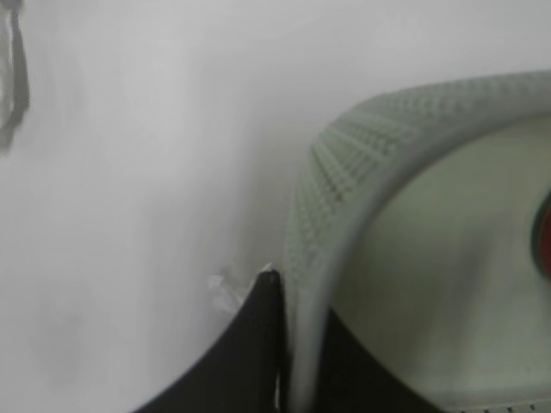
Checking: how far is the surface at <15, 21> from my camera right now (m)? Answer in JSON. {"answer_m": 0.182}
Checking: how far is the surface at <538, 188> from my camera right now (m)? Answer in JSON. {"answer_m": 0.157}
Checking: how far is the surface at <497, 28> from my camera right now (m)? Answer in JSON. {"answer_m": 0.201}
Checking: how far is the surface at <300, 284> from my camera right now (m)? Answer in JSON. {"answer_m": 0.107}
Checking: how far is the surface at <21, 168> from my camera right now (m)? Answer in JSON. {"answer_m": 0.198}
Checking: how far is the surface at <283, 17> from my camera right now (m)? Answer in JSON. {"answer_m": 0.193}
